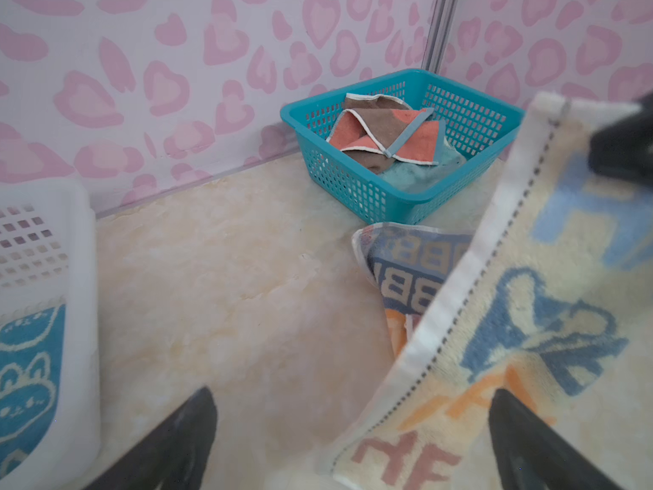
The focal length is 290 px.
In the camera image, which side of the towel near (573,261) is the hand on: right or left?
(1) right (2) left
2
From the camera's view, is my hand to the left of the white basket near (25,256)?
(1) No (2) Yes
1
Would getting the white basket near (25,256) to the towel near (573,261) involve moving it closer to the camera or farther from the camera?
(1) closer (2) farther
1
